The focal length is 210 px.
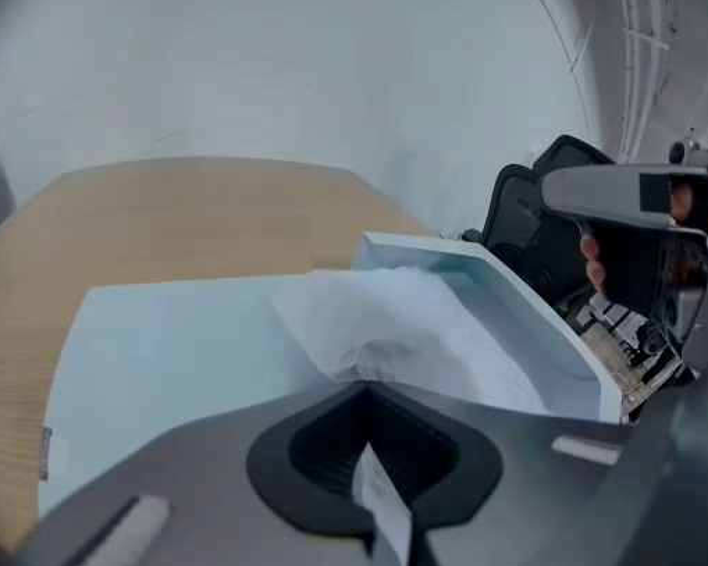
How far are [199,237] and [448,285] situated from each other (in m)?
0.349

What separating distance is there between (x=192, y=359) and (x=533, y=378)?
0.327 m

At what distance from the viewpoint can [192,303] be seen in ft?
0.571

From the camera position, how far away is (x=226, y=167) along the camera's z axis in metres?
0.486

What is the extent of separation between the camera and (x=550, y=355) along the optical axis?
19.5cm

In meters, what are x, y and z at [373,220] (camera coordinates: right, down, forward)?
(0.041, -0.137, 0.444)

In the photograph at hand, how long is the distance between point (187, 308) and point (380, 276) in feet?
0.656

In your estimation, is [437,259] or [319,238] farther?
[319,238]

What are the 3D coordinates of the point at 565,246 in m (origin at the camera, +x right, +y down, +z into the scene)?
(0.692, -0.120, 0.495)

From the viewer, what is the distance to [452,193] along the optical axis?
1121mm

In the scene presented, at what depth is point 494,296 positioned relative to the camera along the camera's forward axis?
0.271 metres

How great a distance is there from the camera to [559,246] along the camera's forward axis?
511mm

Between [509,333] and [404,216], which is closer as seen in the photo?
[509,333]

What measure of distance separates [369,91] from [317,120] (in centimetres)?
21.7

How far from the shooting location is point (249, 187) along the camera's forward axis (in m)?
0.419

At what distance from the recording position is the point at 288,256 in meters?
0.277

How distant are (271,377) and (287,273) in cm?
13.3

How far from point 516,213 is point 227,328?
2.816 ft

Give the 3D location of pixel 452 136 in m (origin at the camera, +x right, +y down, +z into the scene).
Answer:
(0.479, -0.730, 0.848)

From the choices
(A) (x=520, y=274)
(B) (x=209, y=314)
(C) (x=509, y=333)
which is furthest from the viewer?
(A) (x=520, y=274)

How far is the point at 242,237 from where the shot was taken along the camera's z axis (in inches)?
11.08

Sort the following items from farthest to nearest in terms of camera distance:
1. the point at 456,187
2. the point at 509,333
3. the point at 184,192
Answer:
1. the point at 456,187
2. the point at 184,192
3. the point at 509,333
